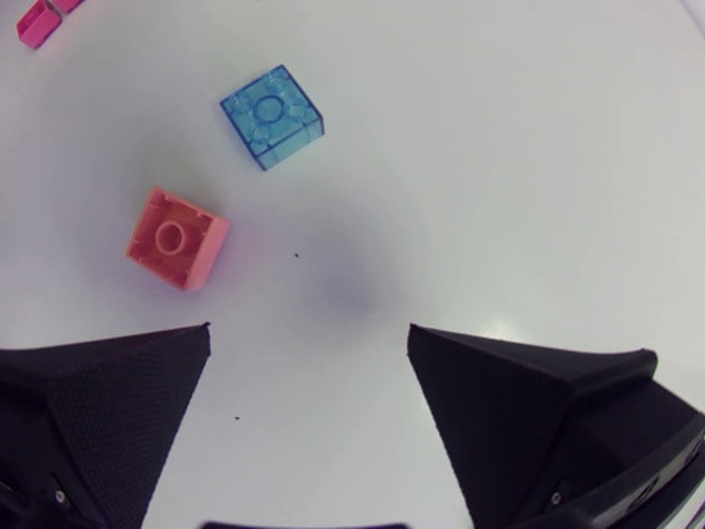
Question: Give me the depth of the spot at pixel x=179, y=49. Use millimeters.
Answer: 131 mm

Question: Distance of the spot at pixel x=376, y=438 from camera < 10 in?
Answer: yes

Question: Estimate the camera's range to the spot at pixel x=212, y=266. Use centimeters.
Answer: 13.6 cm

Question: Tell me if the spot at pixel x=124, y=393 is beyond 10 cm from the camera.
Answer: no

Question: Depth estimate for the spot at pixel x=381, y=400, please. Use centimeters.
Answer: 14.1 cm

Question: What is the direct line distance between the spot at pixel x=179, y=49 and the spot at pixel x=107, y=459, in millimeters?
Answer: 181 mm

